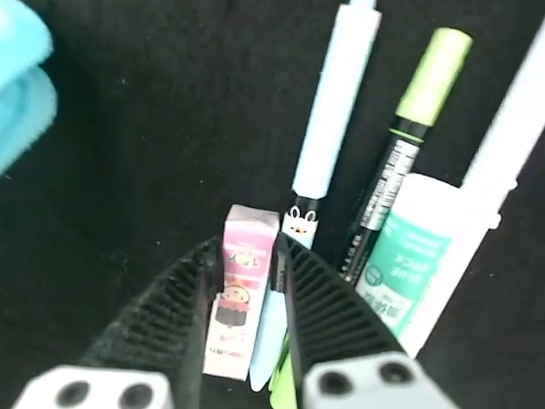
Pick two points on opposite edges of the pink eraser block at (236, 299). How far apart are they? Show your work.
True size ~ 6.5 cm
Edge pixels: (222, 377), (254, 209)
Size in pixels = sqrt((254 - 222)**2 + (377 - 209)**2) = 171 px
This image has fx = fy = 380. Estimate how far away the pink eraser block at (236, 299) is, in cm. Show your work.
Depth = focal length * true size / size in pixels = 380 * 6.5 / 171 = 14.4 cm
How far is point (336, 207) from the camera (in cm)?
13.2
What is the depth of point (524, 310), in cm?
14.3
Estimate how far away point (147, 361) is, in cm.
8.7
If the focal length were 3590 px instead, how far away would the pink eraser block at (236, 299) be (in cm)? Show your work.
Depth = focal length * true size / size in pixels = 3590 * 6.5 / 171 = 136.5 cm
